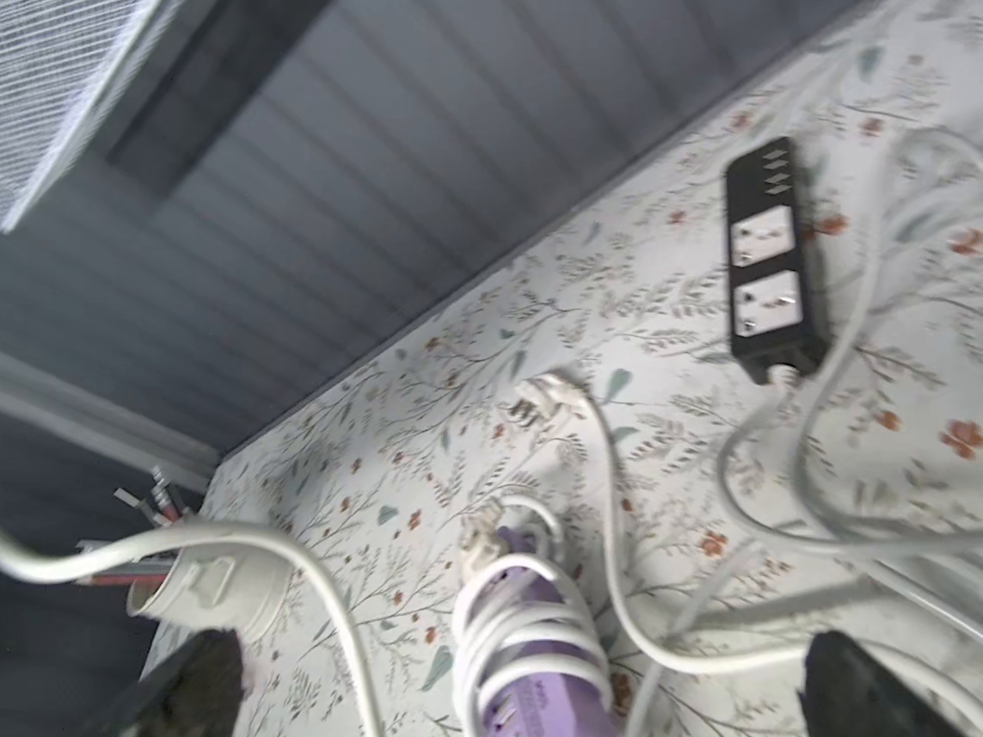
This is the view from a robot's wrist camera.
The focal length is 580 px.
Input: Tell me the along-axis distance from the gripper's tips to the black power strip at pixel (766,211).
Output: 11.9 inches
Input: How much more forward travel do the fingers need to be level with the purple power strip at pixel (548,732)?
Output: 3.6 inches
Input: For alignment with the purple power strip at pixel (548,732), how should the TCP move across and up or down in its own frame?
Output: right: 0.3 inches, down: 6.8 inches
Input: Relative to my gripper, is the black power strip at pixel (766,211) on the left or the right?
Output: right
